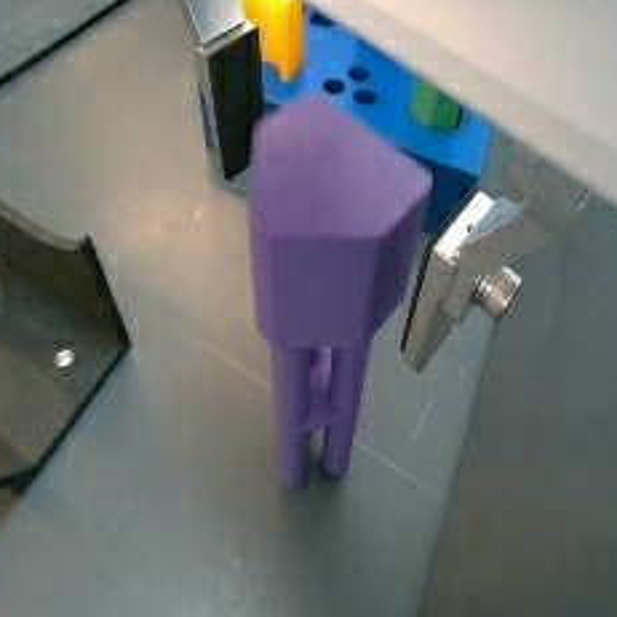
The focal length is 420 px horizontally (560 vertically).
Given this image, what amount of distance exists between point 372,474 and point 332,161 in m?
0.155

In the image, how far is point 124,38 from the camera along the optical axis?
47.1cm

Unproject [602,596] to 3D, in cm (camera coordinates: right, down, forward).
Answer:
(10.8, 7.9, 15.2)

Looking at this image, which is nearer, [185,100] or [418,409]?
[418,409]

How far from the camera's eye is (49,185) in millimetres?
348

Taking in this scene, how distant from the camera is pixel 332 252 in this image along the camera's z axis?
117 millimetres

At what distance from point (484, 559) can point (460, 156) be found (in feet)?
0.661

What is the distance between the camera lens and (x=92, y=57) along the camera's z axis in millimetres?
450

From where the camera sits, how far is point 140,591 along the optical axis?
205 mm

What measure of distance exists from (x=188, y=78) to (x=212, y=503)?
340 mm

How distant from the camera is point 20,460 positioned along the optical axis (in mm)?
225

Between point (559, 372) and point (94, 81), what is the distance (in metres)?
0.457

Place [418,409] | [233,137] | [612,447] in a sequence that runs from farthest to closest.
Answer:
[418,409] → [612,447] → [233,137]

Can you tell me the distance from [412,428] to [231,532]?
11.5cm

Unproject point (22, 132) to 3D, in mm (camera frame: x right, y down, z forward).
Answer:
(-267, -124, 383)

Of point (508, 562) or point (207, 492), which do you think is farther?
point (207, 492)

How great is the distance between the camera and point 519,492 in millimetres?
198

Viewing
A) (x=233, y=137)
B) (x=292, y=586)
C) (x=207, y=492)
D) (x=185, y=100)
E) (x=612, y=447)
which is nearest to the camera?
(x=233, y=137)

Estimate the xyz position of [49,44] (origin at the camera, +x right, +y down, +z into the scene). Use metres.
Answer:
(-0.282, -0.216, 0.448)

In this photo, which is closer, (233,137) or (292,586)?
(233,137)

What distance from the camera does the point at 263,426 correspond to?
250mm

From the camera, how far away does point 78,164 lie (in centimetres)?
36.3

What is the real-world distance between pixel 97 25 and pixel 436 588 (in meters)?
0.548
